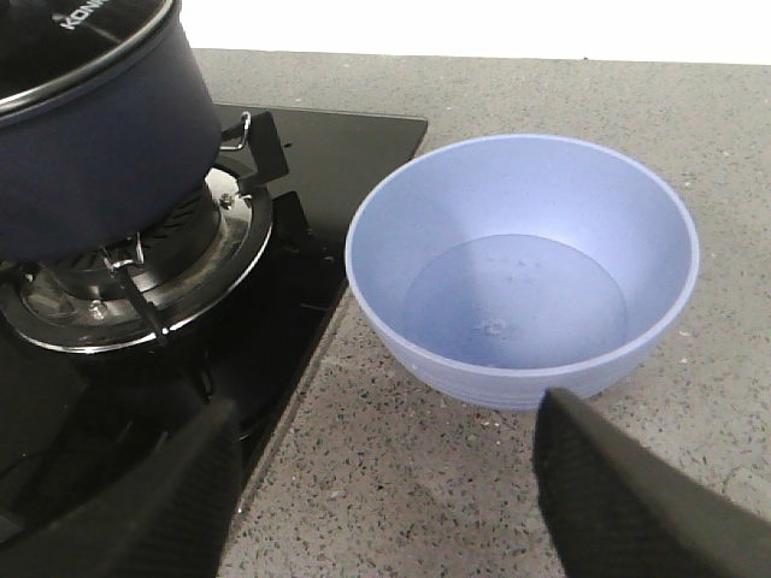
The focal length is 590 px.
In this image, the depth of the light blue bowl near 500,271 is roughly 31.8 cm.
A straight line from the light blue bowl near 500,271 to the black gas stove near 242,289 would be 15.3 cm long.
